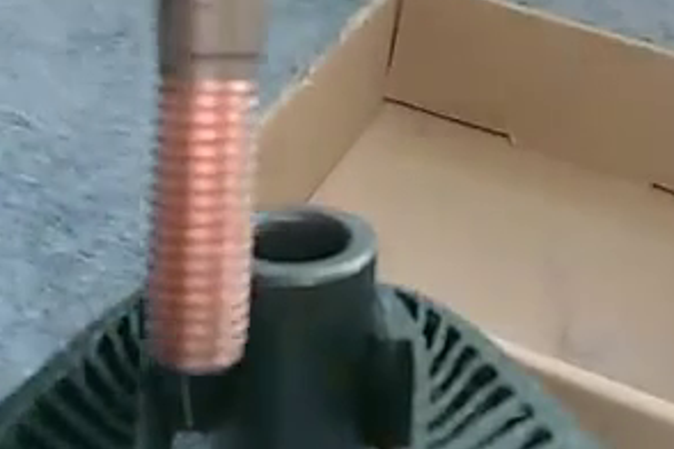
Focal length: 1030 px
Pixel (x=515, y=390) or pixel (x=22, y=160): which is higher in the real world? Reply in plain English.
The one that's higher is pixel (x=515, y=390).

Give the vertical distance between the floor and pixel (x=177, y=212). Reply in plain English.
Measured up from the floor, pixel (x=177, y=212) is at 14.5 centimeters.

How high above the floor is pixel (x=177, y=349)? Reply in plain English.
Relative to the floor, the height of pixel (x=177, y=349) is 13.3 centimeters.

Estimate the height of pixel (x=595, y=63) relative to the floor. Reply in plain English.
Relative to the floor, the height of pixel (x=595, y=63) is 4.3 centimeters.

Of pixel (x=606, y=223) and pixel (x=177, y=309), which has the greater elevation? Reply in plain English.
The one that's higher is pixel (x=177, y=309).

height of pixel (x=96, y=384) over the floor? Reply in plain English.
Relative to the floor, the height of pixel (x=96, y=384) is 13.0 centimeters.

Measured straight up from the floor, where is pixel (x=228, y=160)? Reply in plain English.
Pixel (x=228, y=160) is 15.0 centimeters above the floor.

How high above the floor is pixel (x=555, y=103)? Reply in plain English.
Relative to the floor, the height of pixel (x=555, y=103) is 2.4 centimeters.

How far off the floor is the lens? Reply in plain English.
The lens's height over the floor is 21.2 centimeters.

